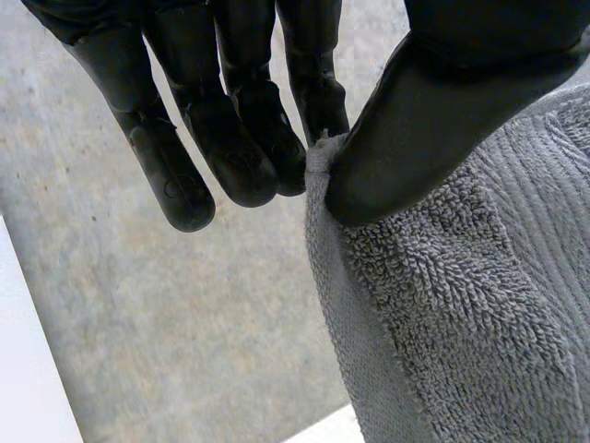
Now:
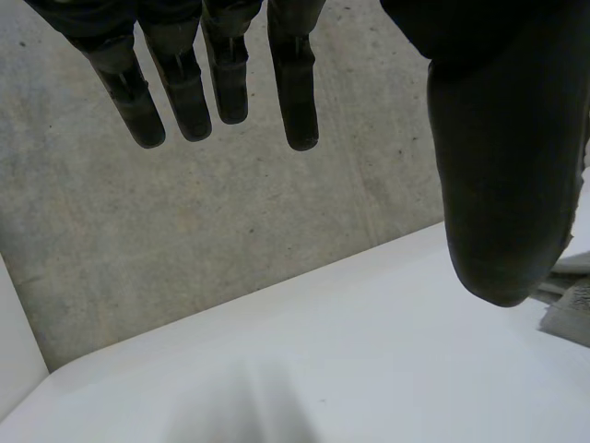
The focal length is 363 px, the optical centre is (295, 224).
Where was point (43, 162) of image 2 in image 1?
[112, 322]
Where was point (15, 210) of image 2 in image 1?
[86, 372]
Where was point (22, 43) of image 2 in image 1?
[94, 217]
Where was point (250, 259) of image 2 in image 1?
[307, 390]
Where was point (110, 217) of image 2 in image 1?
[174, 366]
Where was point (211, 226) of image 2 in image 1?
[268, 362]
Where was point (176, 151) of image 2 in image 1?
[231, 295]
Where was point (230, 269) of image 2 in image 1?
[290, 402]
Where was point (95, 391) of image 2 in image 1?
out of view
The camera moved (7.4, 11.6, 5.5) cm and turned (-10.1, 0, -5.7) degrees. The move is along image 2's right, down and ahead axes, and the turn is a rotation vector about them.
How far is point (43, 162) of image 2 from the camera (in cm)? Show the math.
Same point in image 1: (112, 322)
Lens distortion: small
Corrected for the turn = (112, 322) rotated by (10.1, 0, 5.7) degrees = (111, 238)
Shift in y = 238 - 162 = 76 px
Pixels from centre = 238 - 224 = 14 px
Depth = (focal length * move down - pixels from centre * move ahead) / shift = (363 * 11.6 - 14 * 5.5) / 76 = (4210.8 - 77) / 76 = 4133.8 / 76 = 54.4 cm
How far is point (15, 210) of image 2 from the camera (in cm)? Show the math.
Same point in image 1: (86, 372)
Lens distortion: small
Corrected for the turn = (86, 372) rotated by (10.1, 0, 5.7) degrees = (86, 282)
Shift in y = 282 - 210 = 72 px
Pixels from centre = 282 - 224 = 58 px
Depth = (focal length * move down - pixels from centre * move ahead) / shift = (363 * 11.6 - 58 * 5.5) / 72 = (4210.8 - 319) / 72 = 3891.8 / 72 = 54.1 cm
